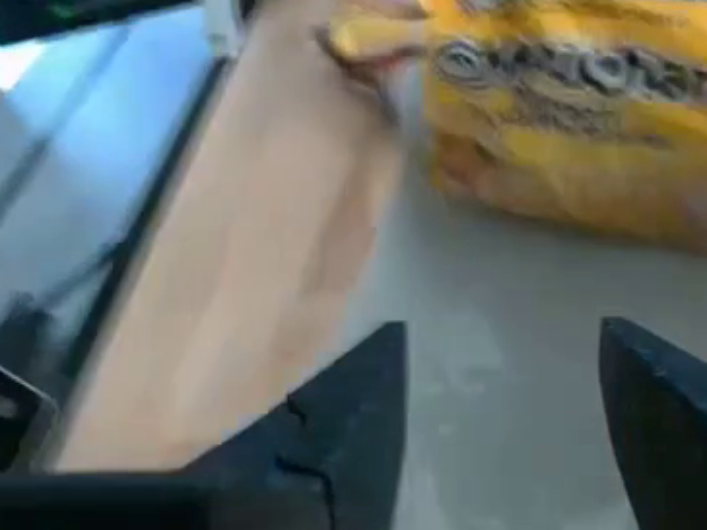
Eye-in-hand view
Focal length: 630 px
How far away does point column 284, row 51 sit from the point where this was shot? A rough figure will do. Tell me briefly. Close to 0.47 m.
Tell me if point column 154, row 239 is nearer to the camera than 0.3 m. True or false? false
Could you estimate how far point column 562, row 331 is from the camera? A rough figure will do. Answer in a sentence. It's about 0.24 m away.
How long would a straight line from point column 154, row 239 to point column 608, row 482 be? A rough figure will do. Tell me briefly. Somewhere around 0.27 m.
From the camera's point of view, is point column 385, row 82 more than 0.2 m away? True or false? true
